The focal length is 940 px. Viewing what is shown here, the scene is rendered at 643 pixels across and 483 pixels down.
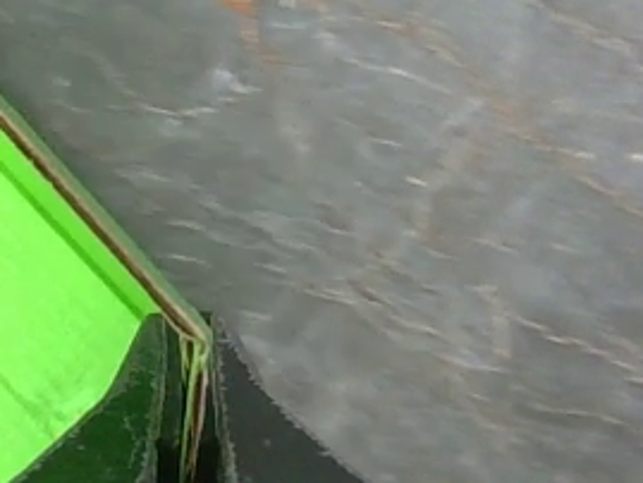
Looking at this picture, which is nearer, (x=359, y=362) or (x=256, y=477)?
(x=256, y=477)

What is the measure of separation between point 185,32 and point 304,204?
0.164ft

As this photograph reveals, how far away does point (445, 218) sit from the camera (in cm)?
22.5

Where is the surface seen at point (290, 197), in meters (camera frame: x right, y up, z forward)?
(-0.008, 0.010, 0.220)

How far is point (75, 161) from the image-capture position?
8.46 inches

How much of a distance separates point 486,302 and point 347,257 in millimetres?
34

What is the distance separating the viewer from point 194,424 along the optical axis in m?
0.102

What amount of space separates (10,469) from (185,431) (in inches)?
4.82

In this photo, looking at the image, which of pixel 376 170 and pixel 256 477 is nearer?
pixel 256 477

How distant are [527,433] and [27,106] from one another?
139mm

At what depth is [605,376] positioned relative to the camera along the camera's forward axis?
226 mm

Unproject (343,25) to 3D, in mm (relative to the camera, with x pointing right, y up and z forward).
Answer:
(5, 52, 225)

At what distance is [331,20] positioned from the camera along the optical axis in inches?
8.87

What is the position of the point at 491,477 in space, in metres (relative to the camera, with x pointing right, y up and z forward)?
(0.038, -0.054, 0.221)

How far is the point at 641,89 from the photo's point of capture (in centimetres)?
23.3

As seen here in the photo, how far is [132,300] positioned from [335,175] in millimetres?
56

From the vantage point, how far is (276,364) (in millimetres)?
217

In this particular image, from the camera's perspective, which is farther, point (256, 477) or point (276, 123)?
point (276, 123)

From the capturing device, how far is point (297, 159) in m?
0.221

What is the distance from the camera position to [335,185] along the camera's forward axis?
22.2 centimetres

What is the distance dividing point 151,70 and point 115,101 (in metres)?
0.011
